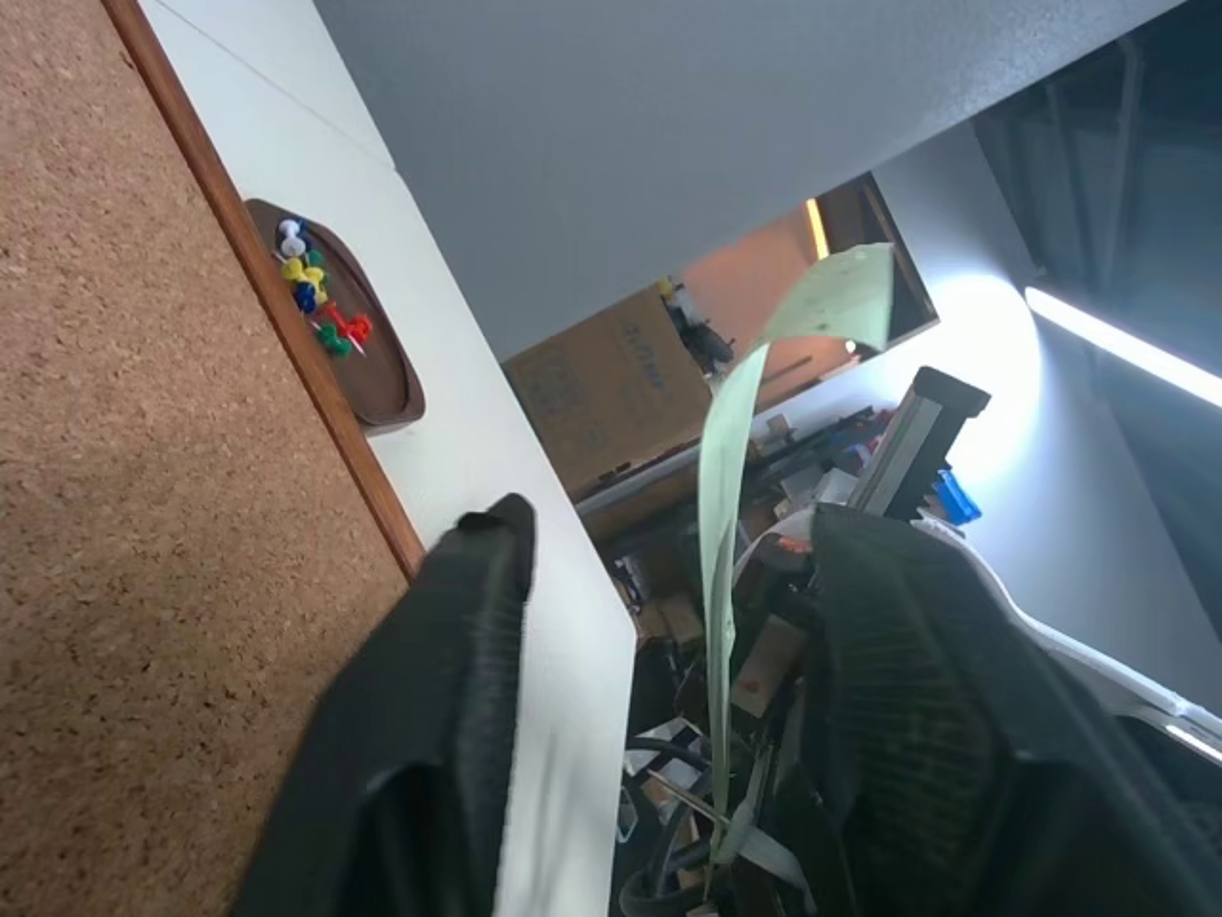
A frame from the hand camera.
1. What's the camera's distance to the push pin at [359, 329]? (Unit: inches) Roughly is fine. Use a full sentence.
The push pin at [359, 329] sits 12 in from the camera.
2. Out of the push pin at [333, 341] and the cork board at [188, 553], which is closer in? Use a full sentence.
The push pin at [333, 341] and the cork board at [188, 553] differ in depth, and the closer of them is the cork board.
